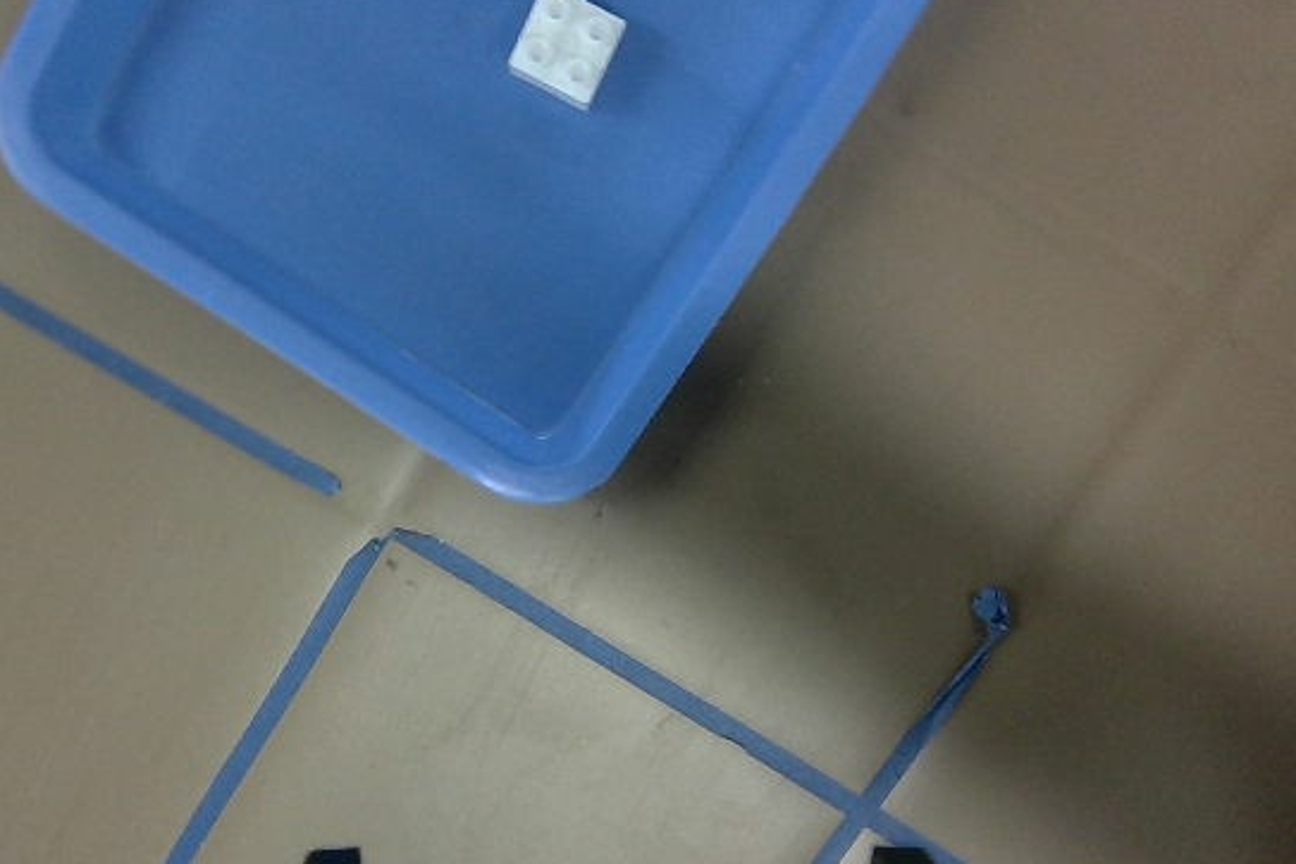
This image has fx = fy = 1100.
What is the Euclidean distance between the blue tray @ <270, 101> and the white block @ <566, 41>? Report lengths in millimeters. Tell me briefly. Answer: Straight line: 118 mm.
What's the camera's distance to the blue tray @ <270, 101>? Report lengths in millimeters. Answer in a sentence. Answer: The depth is 428 mm.
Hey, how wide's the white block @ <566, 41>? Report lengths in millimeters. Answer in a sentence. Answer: It's about 34 mm across.
